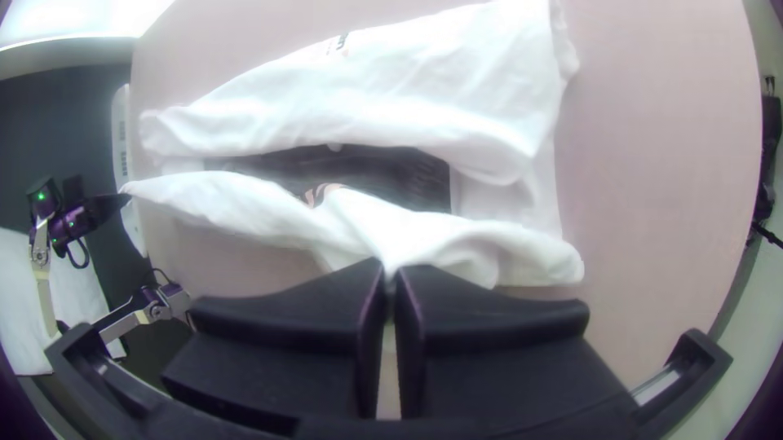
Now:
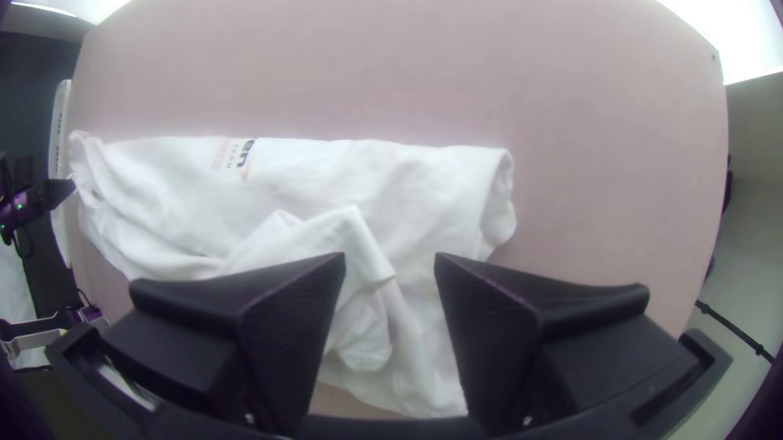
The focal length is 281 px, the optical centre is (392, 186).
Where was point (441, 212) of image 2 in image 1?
[516, 27]
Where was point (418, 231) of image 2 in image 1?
[502, 43]
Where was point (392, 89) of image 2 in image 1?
out of view
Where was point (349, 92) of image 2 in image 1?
out of view
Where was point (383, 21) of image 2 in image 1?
out of view
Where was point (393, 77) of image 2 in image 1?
out of view
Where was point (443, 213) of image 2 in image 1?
[517, 28]
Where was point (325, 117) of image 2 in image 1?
[405, 10]
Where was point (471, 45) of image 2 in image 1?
out of view
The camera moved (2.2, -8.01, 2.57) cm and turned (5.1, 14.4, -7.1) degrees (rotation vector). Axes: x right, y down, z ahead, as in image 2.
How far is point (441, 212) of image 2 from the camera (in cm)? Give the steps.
In image 1: (516, 27)
Lens distortion: too large to triangulate
Depth ≈ 12.1 cm
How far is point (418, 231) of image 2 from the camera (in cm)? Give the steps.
In image 1: (502, 43)
Lens distortion: too large to triangulate
Depth ≈ 12.4 cm
